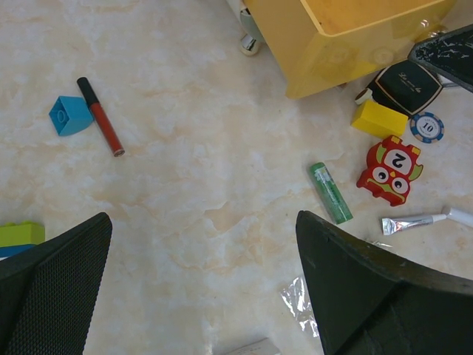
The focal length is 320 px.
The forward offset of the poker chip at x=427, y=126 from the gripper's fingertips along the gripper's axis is 210 millimetres.
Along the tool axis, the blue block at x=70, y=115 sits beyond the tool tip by 188 millimetres.
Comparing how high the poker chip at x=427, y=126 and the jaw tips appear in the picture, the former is higher.
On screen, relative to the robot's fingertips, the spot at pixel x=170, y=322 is lower.
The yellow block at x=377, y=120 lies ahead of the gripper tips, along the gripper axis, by 197 millimetres.
